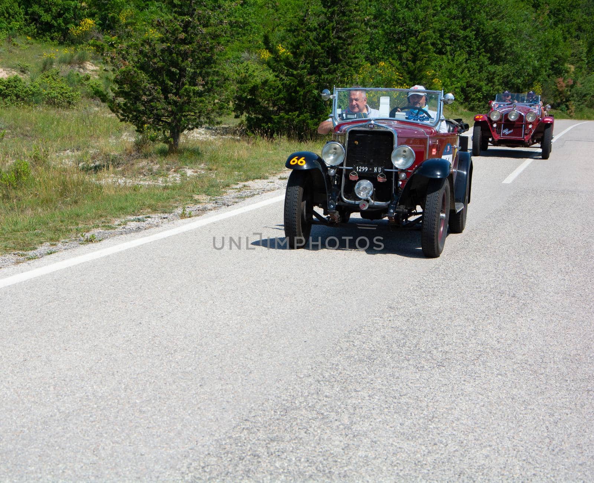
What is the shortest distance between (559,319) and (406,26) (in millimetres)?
38423

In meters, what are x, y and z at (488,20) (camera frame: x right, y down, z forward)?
(13.70, -15.78, 46.53)

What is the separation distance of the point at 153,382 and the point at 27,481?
3.28ft

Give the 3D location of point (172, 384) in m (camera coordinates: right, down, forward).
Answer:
(-0.69, 0.79, 3.60)

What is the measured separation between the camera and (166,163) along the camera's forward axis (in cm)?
1373

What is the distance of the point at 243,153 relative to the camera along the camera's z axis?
14891 millimetres

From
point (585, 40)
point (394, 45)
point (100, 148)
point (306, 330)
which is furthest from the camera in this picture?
point (585, 40)

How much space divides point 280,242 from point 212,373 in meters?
3.49

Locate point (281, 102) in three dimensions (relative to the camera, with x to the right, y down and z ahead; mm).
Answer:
(-449, -4065, 18969)

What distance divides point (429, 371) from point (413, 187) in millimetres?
3095

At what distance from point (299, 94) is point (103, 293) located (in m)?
14.5

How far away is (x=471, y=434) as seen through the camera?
3178 mm

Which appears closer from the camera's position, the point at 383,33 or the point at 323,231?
the point at 323,231

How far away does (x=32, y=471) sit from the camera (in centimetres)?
277

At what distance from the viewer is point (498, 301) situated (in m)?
5.26

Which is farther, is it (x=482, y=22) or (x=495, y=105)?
(x=482, y=22)

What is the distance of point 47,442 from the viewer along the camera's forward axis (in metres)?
2.99

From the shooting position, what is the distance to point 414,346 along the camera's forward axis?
4270 millimetres

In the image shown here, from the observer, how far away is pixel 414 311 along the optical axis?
496cm

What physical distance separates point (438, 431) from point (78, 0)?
3832 centimetres

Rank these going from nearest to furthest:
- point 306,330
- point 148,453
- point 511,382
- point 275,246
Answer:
1. point 148,453
2. point 511,382
3. point 306,330
4. point 275,246

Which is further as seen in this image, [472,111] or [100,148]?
[472,111]

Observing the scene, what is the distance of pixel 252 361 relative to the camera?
394cm
